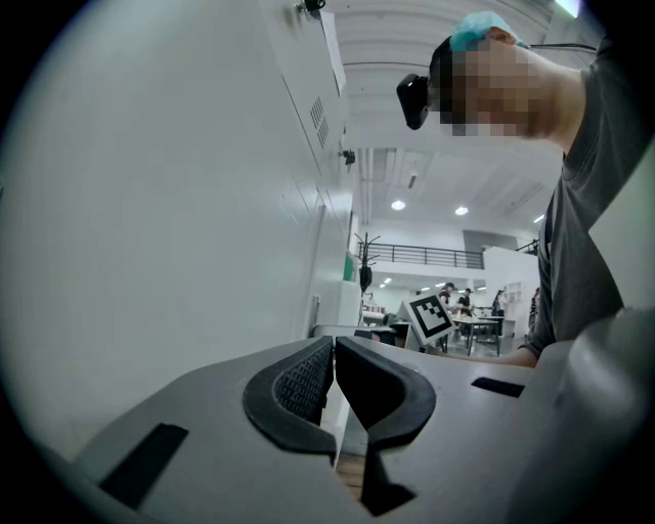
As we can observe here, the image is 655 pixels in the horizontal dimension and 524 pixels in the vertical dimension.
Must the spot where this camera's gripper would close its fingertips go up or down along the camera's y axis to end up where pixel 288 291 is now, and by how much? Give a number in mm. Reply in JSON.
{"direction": "up", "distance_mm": 26}

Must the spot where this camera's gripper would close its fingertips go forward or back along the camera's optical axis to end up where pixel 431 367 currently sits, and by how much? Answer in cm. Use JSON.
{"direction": "back", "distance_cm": 4.9}

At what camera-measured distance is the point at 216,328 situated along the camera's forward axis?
74mm

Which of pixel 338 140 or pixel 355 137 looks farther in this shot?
pixel 355 137

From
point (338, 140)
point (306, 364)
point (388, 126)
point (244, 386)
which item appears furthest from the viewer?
point (388, 126)

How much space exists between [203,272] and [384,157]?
490.0 centimetres

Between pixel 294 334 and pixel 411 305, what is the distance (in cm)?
15.9

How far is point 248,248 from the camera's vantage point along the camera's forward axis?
98 mm

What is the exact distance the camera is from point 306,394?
7.3cm

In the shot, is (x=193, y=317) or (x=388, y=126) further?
(x=388, y=126)

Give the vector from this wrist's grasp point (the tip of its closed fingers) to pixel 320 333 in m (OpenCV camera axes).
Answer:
(-0.024, 0.036, 0.084)

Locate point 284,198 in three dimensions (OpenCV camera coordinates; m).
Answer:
(-0.045, -0.062, 0.133)

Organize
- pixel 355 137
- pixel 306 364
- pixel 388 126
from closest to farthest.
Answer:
1. pixel 306 364
2. pixel 388 126
3. pixel 355 137

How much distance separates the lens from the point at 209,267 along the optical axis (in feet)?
0.229

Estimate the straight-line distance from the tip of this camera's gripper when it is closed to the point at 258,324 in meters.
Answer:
0.068

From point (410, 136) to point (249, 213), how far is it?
6.313ft

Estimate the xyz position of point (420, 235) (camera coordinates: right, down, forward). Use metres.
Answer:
(3.332, -1.128, 5.480)

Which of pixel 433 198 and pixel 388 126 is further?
pixel 433 198

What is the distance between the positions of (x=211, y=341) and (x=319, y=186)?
0.739 ft

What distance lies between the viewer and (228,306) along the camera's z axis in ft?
0.275

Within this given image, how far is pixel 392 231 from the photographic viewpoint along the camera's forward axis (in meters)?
5.897

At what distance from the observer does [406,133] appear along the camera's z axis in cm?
122.6

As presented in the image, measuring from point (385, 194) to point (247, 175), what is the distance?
224.53 inches

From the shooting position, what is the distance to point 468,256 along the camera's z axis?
4793 mm

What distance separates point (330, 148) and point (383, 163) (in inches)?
185.80

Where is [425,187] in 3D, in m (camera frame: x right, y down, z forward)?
(2.826, -2.386, 4.097)

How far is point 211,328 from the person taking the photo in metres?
0.071
